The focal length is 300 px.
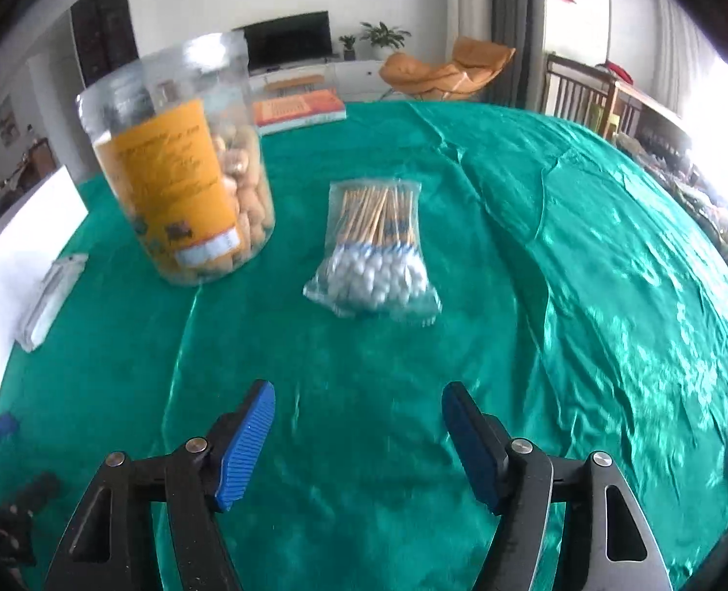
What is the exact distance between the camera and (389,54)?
2.033 metres

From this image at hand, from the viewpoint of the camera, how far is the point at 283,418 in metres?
0.128

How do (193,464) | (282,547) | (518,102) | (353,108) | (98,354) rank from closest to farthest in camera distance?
(193,464) → (282,547) → (98,354) → (353,108) → (518,102)

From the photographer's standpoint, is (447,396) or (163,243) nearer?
(447,396)

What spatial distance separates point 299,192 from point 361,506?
0.797 feet

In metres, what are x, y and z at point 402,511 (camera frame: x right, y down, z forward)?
(0.016, 0.088, 0.099)

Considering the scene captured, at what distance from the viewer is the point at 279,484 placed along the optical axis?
0.353 ft

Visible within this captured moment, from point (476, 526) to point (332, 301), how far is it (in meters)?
0.134

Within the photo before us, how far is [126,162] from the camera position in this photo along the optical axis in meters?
0.109

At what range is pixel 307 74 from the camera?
2.069 metres

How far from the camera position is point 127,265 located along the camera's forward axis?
21.2 centimetres

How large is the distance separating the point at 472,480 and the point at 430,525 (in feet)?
0.141

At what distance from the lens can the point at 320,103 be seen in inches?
16.21

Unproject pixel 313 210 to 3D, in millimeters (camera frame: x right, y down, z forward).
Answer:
(-40, -69, 234)

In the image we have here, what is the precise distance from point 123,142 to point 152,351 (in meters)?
0.126

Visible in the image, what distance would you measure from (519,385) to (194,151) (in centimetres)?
20.6

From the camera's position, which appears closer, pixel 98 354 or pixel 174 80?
pixel 174 80

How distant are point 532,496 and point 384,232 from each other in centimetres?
14.8

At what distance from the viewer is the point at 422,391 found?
0.443 ft

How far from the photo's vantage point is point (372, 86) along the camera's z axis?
2202 millimetres

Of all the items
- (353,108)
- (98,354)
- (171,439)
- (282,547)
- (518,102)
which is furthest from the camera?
(518,102)

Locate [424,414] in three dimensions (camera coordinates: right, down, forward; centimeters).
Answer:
(2.8, 5.4, 12.7)
